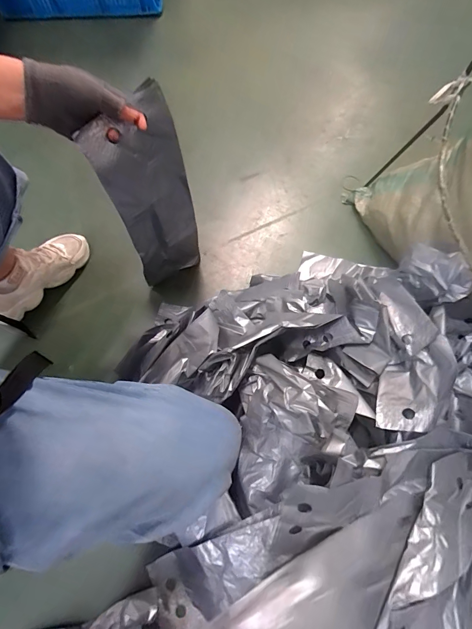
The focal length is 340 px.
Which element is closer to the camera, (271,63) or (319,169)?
(319,169)

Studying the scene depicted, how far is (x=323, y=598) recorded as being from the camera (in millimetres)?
461

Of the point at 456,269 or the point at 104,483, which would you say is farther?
the point at 456,269

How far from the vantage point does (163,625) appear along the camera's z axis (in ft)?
2.036

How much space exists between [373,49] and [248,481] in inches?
55.48

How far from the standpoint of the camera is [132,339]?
81.6 cm

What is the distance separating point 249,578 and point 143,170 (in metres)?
0.656

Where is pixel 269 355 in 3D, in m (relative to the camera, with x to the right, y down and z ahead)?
(0.060, 0.072, 0.607)

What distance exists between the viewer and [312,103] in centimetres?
111.3

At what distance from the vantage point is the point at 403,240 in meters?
0.769

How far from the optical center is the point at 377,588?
0.481 meters

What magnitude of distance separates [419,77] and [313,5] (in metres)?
0.653

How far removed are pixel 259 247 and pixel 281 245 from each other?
58mm

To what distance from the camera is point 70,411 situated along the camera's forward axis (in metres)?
0.462

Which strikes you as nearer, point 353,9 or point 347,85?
point 347,85

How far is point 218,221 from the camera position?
922 mm

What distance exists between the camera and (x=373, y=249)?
2.839 feet

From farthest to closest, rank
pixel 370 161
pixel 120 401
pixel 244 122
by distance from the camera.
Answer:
pixel 244 122 > pixel 370 161 > pixel 120 401

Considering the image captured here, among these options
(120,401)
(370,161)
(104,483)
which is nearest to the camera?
(104,483)

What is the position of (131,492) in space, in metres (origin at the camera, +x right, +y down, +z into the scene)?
(-0.132, 0.225, 0.434)

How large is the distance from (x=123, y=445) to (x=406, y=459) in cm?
45.3

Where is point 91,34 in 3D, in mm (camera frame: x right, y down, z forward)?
(-507, -983, 1207)

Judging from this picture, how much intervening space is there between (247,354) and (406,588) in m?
0.400
